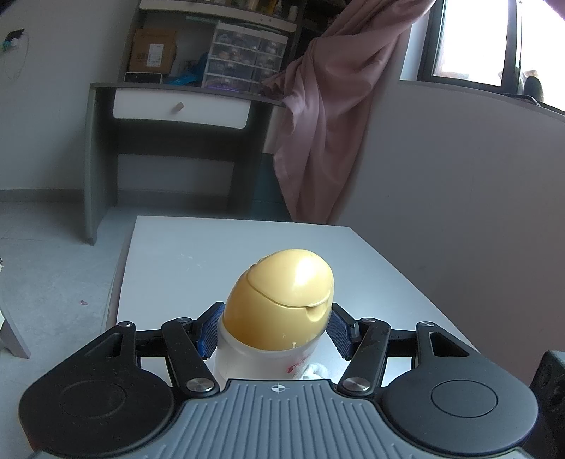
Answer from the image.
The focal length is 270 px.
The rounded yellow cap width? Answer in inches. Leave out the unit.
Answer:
1.7
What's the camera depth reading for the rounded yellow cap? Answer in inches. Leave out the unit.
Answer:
4.0
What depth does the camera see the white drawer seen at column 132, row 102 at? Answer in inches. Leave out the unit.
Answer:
31.0
